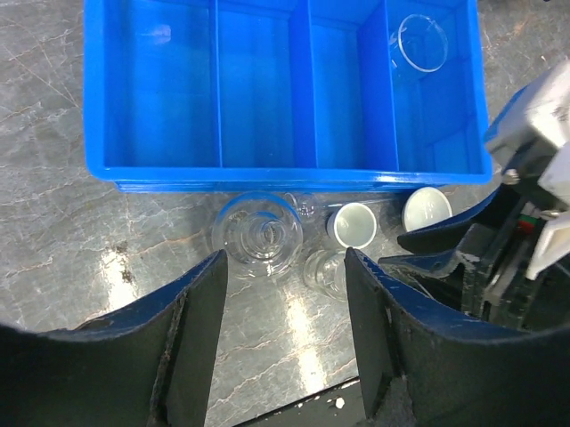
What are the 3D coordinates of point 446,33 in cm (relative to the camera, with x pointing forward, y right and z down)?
(36.9, 16.7, -19.4)

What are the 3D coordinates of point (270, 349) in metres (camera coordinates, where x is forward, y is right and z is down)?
(0.339, -0.019, 0.131)

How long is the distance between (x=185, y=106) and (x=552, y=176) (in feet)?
0.981

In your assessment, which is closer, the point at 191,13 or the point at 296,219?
the point at 296,219

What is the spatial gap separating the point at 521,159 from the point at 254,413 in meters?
0.314

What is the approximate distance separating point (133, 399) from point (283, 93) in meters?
0.339

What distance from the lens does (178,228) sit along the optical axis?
0.323m

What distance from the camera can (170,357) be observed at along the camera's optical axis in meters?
0.079

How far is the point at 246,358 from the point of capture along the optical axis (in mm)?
331

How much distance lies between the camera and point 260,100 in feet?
1.159

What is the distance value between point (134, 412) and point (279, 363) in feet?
0.970

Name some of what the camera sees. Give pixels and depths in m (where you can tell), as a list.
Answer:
- small beaker [322, 268]
- clear glass flask [257, 233]
- smaller glass [305, 209]
- blue tray [285, 173]: 0.268 m

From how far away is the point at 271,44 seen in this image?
36.3 centimetres

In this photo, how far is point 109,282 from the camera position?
11.86 inches

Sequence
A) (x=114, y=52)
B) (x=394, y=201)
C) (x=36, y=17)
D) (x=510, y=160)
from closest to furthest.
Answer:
(x=510, y=160) → (x=114, y=52) → (x=36, y=17) → (x=394, y=201)

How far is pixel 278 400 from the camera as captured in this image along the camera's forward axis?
0.337 metres

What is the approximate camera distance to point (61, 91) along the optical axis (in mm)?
302

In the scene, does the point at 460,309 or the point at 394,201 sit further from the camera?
the point at 394,201
